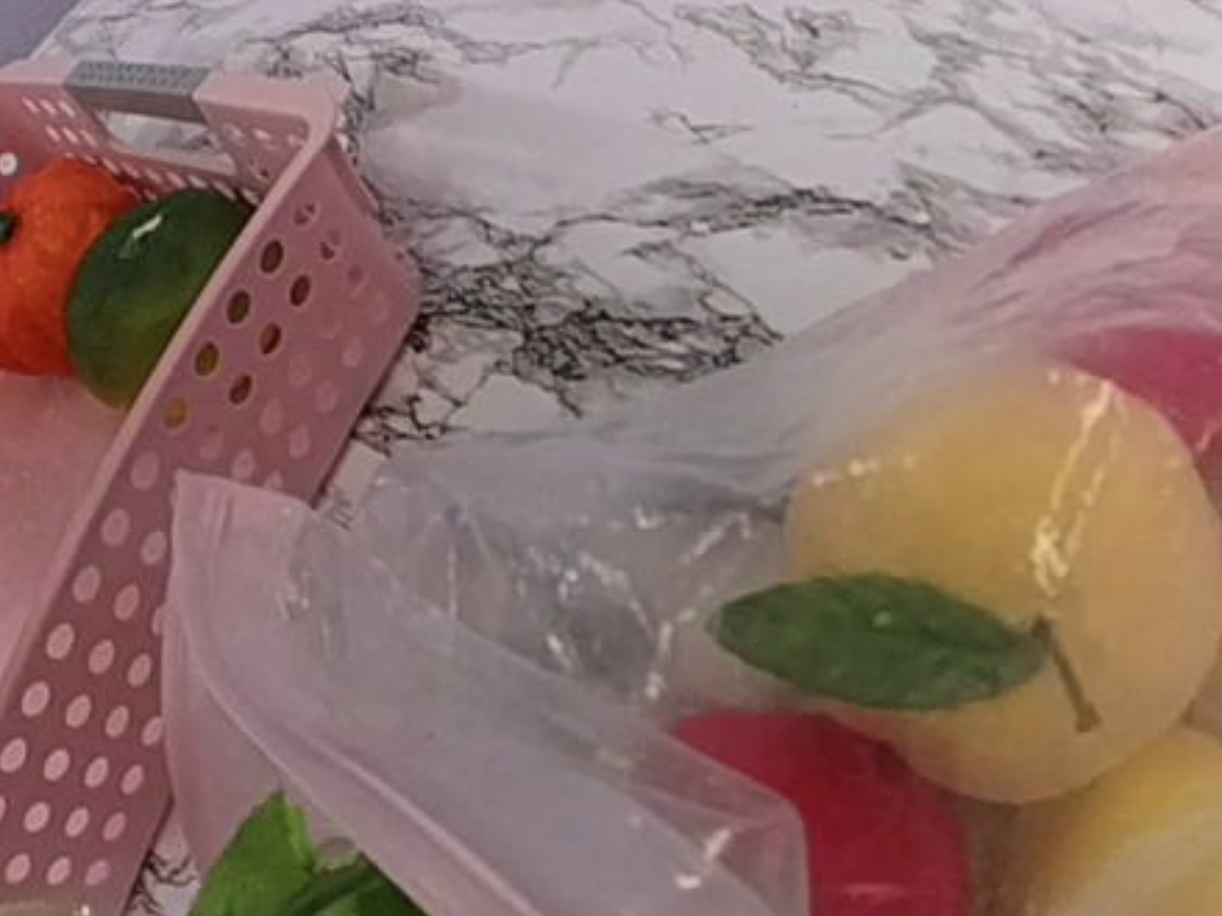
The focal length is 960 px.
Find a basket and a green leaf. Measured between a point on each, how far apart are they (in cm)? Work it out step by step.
Basket: pixel (29, 491), depth ≈ 27.7 cm
Green leaf: pixel (869, 638), depth ≈ 17.9 cm
Offset in the image plane ≈ 28.6 cm
Depth offset = 27.7 − 17.9 = 9.8 cm
Total distance = √(offset in the image plane² + depth offset²) = √(28.6² + 9.8²) = 30.2 cm
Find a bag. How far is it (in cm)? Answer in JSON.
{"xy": [1109, 636], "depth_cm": 17.3}
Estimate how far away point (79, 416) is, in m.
0.284
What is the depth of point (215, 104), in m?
0.214
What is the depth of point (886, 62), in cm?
29.6
